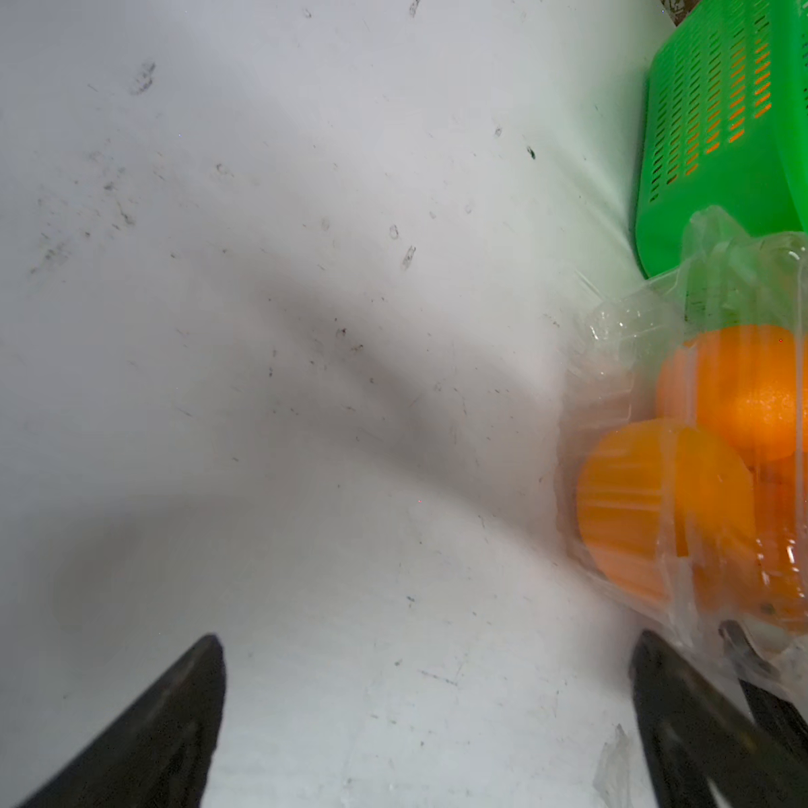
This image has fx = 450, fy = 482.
Q1. what's the forward distance to the orange at pixel <662, 486> from the fingertips along the gripper's pointing direction
Use inches. Tell me briefly.
A1. Around 2.9 inches to go.

Q2. left or right of the gripper, the green basket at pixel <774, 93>? Tell me briefly.
A2. It's right for the green basket.

Q3. How far is the green basket displaced vertically from the end effector's aim, in the end effector frame, in inches? Tell me briefly.
A3. Shift 4.3 inches up to line up.

